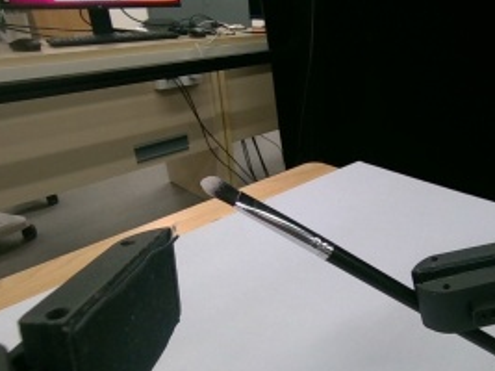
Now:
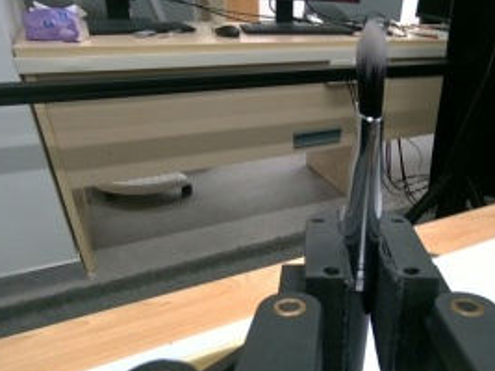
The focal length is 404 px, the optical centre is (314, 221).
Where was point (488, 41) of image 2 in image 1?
[304, 28]
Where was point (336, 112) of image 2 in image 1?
[176, 118]
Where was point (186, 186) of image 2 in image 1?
[27, 228]
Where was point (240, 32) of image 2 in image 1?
[42, 45]
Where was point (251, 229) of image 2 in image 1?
hidden
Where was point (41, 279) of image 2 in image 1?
out of view
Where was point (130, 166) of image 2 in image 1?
out of view
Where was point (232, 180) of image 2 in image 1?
[86, 212]
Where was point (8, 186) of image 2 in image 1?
out of view
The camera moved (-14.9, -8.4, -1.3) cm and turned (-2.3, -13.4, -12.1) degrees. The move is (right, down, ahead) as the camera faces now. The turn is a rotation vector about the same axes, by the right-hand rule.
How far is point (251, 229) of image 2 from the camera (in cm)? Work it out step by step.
Same point in image 1: hidden, so can't triangulate
Depth ~ 169.3 cm
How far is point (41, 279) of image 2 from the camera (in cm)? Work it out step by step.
Same point in image 1: out of view, so can't triangulate
Depth ~ 135.4 cm
